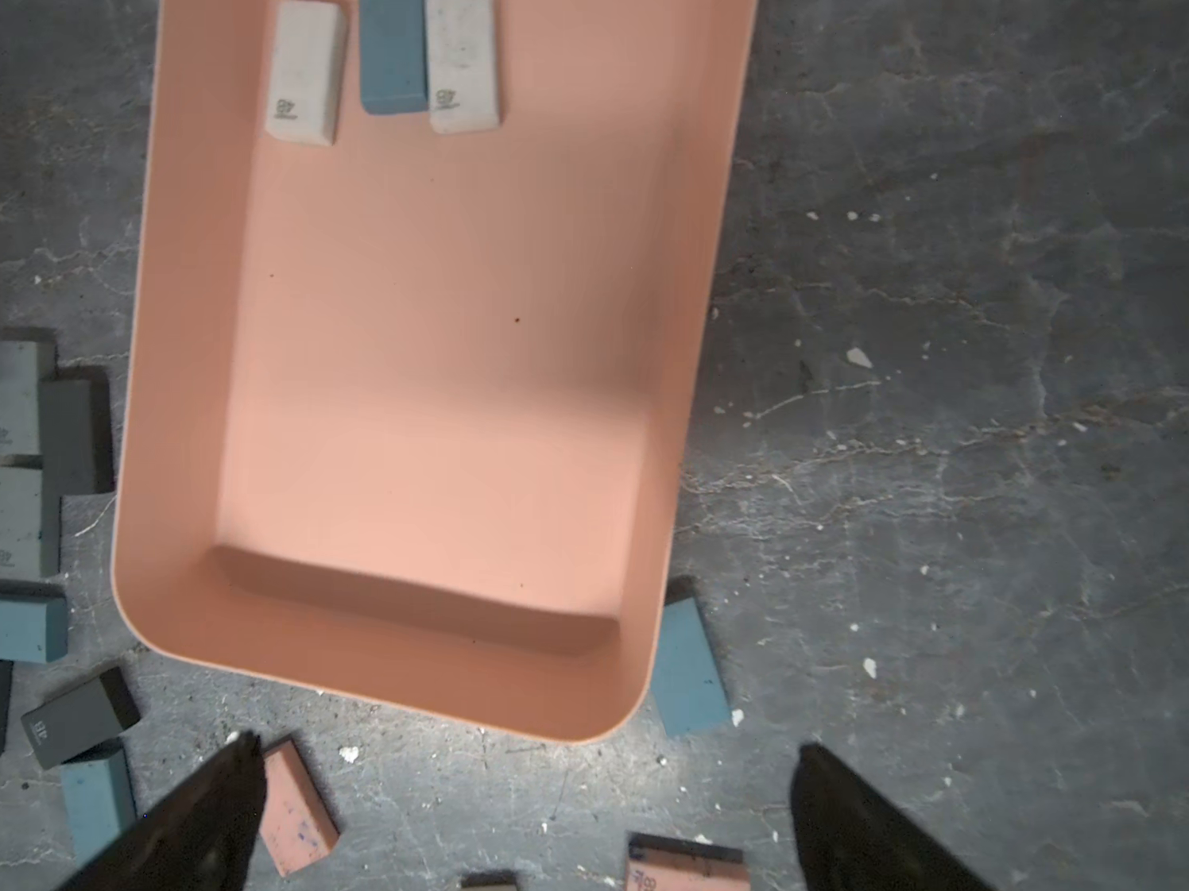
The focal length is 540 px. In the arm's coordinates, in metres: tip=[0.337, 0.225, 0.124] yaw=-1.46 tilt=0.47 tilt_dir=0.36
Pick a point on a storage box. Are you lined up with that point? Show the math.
Storage box: at (443, 358)
Spot straight below the gripper: (575, 599)
Gap right in the image ≈ -0.052 m
Gap up in the image ≈ 0.087 m
Image right, in the arm's axes = (cos(yaw), sin(yaw)) = (cos(-1.46), sin(-1.46)) = (0.111, -0.994)
Image up, in the arm's axes = (-sin(yaw), cos(yaw)) = (0.994, 0.111)
Move = gap right × image right + gap up × image up = -0.052 × (0.111, -0.994) + 0.087 × (0.994, 0.111) = (0.081, 0.061) m
Target = tip + move = (0.337, 0.225) + (0.081, 0.061) = (0.418, 0.286) m
Distance to move = √(0.081² + 0.061²) = 0.101 m
Lined up (within 0.02 m)? 0.101 ≥ 0.02, so no
